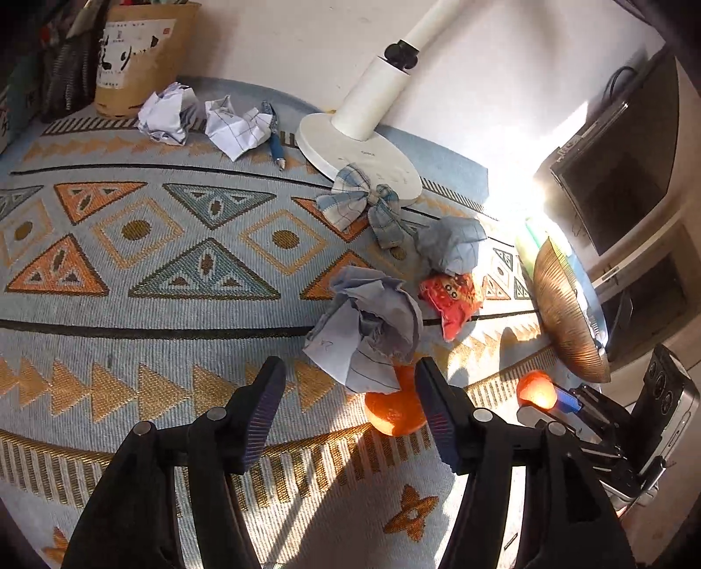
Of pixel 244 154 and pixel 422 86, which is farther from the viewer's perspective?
pixel 422 86

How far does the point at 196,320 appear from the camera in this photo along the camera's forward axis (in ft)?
0.392

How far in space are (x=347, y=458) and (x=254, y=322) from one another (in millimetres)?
87

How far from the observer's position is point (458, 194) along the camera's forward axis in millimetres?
397

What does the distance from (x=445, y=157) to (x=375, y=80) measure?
0.234m

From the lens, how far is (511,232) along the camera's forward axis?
465 mm

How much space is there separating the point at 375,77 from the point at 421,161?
0.611 feet

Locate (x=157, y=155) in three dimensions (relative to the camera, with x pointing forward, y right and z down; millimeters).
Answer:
(150, -147, -106)

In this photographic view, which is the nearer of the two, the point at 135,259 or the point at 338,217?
the point at 135,259

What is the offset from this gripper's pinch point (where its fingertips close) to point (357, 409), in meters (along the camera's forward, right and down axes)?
(0.009, 0.006, 0.030)

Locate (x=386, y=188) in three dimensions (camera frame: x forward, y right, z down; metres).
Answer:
(0.222, 0.035, -0.091)

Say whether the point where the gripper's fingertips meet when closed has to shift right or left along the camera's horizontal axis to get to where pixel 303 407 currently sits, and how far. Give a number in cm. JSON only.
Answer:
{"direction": "left", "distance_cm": 2.2}

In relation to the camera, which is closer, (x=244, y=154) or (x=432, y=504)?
(x=432, y=504)

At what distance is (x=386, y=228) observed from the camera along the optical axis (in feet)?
0.719

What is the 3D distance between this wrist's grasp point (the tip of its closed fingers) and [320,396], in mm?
24

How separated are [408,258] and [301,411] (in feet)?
0.521

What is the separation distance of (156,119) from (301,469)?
0.814 ft

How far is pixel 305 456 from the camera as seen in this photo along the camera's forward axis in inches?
4.43

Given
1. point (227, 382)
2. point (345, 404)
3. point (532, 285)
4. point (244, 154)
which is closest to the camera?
point (227, 382)

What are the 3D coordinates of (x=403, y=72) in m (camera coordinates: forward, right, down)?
(0.208, 0.059, -0.231)

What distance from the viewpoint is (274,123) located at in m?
0.225

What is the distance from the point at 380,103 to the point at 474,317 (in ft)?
0.795

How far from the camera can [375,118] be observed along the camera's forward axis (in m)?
0.254

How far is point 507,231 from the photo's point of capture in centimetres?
45.2

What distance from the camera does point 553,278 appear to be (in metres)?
0.280

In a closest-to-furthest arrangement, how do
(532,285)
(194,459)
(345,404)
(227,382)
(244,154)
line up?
(194,459) → (227,382) → (345,404) → (244,154) → (532,285)

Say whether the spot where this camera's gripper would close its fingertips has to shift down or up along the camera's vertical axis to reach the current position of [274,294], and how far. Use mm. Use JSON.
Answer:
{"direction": "up", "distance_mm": 34}
